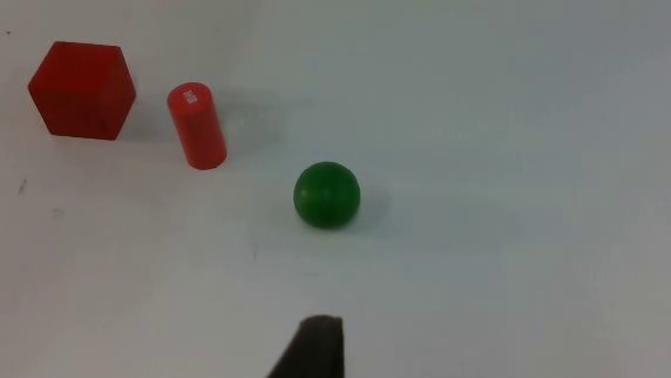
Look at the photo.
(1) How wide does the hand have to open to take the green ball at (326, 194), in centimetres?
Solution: 4.3 centimetres
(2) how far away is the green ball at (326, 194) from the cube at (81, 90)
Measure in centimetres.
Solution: 18.7 centimetres
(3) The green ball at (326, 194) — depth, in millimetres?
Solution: 448 millimetres
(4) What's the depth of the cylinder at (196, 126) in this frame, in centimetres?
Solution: 47.1 centimetres
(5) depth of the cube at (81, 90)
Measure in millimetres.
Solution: 489 millimetres
